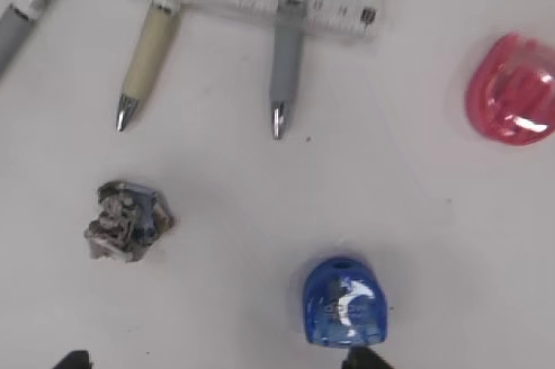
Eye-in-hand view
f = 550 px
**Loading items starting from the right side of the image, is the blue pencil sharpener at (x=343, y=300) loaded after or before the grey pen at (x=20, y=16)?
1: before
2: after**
1

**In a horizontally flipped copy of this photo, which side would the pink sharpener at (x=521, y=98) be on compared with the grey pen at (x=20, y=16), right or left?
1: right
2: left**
2

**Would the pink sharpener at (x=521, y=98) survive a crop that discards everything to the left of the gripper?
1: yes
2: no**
1

